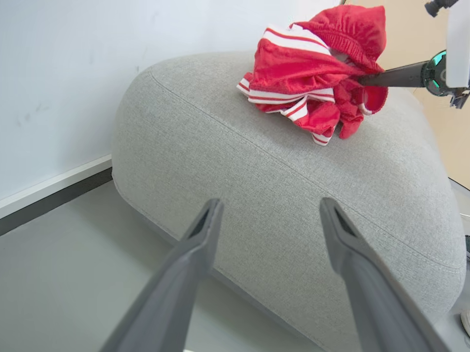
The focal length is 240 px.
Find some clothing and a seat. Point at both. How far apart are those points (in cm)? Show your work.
Clothing: at (316, 73), depth ≈ 26.3 cm
Seat: at (264, 161), depth ≈ 29.5 cm
Difference across the image ≈ 11.1 cm
Depth difference = 29.5 − 26.3 = 3.2 cm
Straight-line distance = √(difference across the image² + depth difference²) = √(11.1² + 3.2²) = 11.6 cm
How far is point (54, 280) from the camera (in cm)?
38.4
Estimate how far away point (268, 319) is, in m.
0.463
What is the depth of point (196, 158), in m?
0.312
